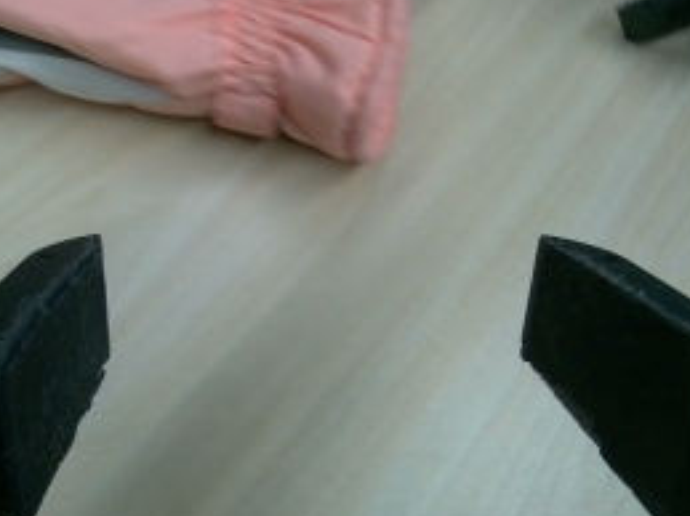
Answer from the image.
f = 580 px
the point at 614,402 distance from viewpoint ... 8.5 cm.
the point at 496,235 behind the point at 33,155 (depth) ... 3.0 cm.
the point at 400,272 depth from viewpoint ... 21.5 cm.
the point at 30,184 z-depth ... 19.5 cm.
camera-to-point at 41,469 distance ... 7.1 cm.
distance from camera to the point at 179,336 ... 18.7 cm.
true distance the point at 41,469 to the point at 400,272 ... 15.8 cm.
